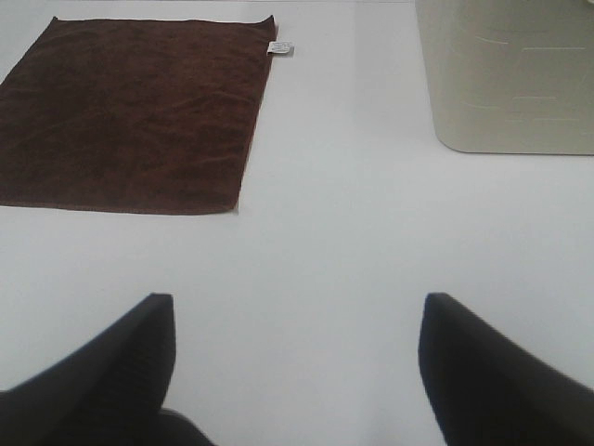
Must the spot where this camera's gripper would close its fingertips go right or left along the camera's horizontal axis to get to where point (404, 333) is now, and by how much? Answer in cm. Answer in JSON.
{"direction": "right", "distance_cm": 8.0}

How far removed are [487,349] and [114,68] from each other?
0.584 meters

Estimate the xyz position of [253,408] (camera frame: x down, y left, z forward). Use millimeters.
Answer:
(139, 30, 323)

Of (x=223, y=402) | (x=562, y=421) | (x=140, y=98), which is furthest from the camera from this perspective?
(x=140, y=98)

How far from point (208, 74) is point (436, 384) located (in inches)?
20.23

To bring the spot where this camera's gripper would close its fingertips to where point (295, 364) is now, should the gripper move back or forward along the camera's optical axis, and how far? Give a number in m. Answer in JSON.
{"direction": "forward", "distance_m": 0.220}

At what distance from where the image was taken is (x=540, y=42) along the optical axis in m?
0.356

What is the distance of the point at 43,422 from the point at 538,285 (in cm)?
38.1

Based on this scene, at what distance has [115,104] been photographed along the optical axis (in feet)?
1.733

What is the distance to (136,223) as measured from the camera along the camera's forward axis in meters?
0.429

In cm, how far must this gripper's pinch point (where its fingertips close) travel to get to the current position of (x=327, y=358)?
23.7

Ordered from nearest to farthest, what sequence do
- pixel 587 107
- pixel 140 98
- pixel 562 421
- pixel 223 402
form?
1. pixel 562 421
2. pixel 223 402
3. pixel 587 107
4. pixel 140 98

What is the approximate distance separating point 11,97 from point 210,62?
23.2cm

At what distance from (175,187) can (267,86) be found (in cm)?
17.8

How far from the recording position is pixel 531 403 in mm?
72

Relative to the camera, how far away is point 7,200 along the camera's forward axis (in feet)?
1.478

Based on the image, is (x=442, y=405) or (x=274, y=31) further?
(x=274, y=31)

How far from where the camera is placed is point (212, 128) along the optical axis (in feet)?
1.644

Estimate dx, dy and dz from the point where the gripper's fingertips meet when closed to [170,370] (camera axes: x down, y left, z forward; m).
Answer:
(0.009, 0.031, -0.005)

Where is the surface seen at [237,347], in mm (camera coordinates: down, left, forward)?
(105, 45, 351)

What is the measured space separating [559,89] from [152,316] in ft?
1.315

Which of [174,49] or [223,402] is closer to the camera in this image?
[223,402]

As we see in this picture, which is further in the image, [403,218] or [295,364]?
[403,218]

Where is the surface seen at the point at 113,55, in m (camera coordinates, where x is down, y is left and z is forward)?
(-0.191, 0.232, 0.591)

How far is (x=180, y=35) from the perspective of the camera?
2.031 feet

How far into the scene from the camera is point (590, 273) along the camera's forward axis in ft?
1.230

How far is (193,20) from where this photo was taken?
2.101 ft
